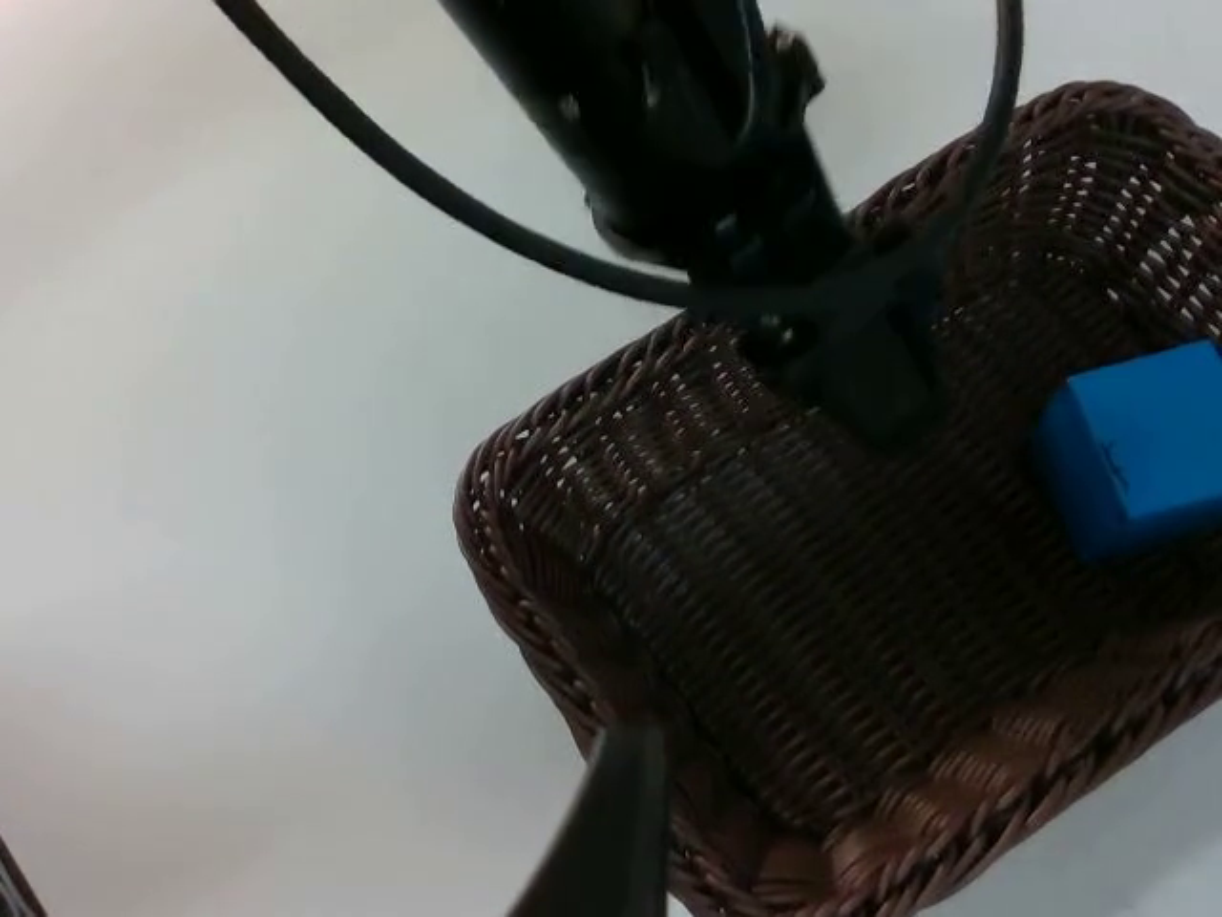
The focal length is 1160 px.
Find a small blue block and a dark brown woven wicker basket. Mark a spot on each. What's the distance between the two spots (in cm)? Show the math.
Small blue block: pixel (1131, 430), depth ≈ 36.9 cm
Dark brown woven wicker basket: pixel (875, 654), depth ≈ 40.5 cm
Offset in the image plane ≈ 10.4 cm
Depth offset = 40.5 - 36.9 = 3.6 cm
Distance = √(offset in the image plane² + depth offset²) = √(10.4² + 3.6²) = 11.0 cm
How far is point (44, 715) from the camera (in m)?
0.43
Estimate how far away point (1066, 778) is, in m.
0.33
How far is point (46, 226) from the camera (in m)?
0.50
